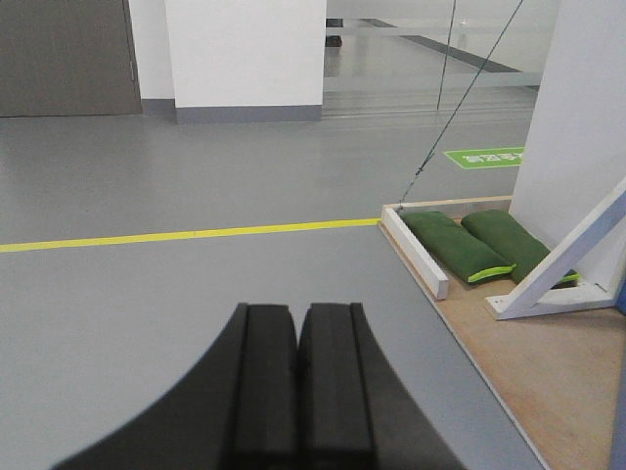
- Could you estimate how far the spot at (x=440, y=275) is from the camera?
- Roughly 150.1 centimeters.
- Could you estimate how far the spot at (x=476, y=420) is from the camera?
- Roughly 114.3 centimeters.
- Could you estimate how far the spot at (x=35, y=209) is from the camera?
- Roughly 204.5 centimeters.
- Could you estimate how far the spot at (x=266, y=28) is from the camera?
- Roughly 290.9 centimeters.
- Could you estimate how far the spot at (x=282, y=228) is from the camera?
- Roughly 193.2 centimeters.
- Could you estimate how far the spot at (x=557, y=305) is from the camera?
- Roughly 145.9 centimeters.
